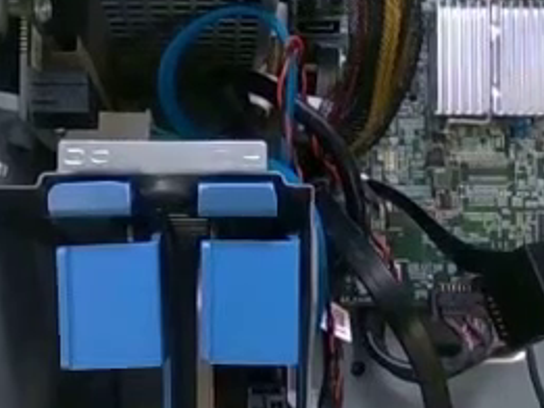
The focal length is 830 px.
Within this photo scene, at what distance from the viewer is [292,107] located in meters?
0.231

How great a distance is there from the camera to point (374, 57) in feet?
0.806

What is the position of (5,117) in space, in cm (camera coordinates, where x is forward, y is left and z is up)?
(18.3, 5.9, 1.9)

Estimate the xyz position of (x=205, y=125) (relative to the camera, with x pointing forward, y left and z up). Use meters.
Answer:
(0.249, 0.020, 0.023)

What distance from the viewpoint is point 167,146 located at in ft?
0.579

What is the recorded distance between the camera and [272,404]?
17.5 cm

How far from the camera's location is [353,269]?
21.3cm

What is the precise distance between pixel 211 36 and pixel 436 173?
112 millimetres

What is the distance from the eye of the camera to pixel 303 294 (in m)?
0.177

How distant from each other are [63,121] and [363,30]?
0.312 ft

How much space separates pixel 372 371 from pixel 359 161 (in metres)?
0.081

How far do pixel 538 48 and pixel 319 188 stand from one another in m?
0.132

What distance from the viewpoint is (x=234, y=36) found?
0.245 meters

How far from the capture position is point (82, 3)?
0.212 metres

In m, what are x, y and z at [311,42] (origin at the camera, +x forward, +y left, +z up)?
(0.313, -0.014, 0.058)

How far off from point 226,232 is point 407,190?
0.502 feet

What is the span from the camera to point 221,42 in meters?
0.248
